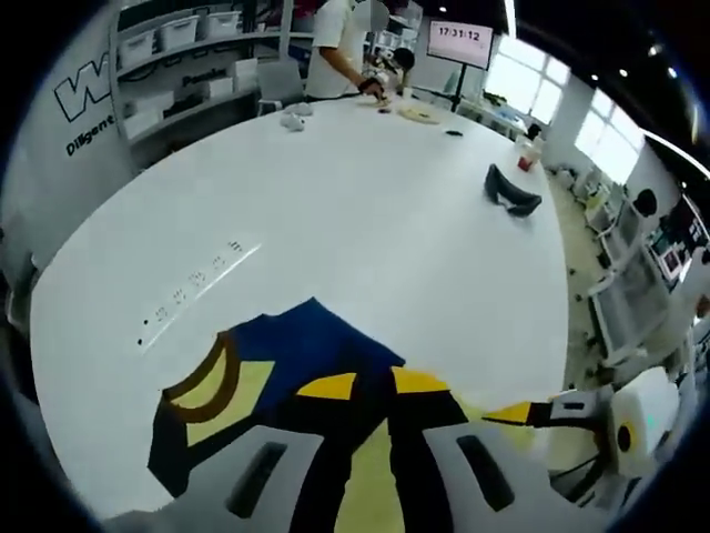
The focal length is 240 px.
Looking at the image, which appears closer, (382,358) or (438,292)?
(382,358)

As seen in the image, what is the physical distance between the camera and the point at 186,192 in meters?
0.419

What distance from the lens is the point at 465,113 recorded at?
8.164 ft

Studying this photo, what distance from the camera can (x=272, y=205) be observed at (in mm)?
416

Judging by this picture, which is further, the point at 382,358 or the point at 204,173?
the point at 204,173

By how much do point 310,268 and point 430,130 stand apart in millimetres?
889

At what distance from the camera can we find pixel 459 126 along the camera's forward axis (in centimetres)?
107.9

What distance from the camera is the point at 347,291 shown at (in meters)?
0.324

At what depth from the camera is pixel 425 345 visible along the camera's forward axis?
28.8 cm

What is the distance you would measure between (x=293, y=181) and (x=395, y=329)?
371mm

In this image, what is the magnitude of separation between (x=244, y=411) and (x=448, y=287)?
0.333 metres

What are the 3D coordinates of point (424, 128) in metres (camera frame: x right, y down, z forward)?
(0.280, -0.604, 0.878)

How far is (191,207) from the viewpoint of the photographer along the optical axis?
0.391 meters

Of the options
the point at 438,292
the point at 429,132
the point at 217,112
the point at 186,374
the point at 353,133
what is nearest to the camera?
the point at 186,374

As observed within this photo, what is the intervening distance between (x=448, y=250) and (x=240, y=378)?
0.382 metres

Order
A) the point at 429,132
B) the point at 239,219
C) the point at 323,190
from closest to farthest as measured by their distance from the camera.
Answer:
the point at 239,219, the point at 323,190, the point at 429,132

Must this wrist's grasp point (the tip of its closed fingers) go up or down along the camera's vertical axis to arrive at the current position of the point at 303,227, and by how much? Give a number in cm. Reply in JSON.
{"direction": "up", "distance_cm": 11.7}

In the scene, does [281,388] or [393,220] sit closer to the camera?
[281,388]

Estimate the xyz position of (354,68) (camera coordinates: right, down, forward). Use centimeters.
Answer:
(-3.1, -104.7, 92.0)

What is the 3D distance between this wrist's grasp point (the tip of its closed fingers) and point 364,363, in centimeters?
14.4

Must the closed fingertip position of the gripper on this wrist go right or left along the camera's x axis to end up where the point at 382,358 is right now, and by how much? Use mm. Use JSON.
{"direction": "right", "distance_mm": 28}

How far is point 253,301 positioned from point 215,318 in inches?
2.35

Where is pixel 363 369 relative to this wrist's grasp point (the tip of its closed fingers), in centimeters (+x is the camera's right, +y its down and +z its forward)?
(0.6, 6.7, 12.7)

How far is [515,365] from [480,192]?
47.6 cm

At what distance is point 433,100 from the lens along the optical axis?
1.468 metres

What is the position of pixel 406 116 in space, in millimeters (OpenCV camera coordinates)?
(221, -717, 946)

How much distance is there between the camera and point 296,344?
262 millimetres
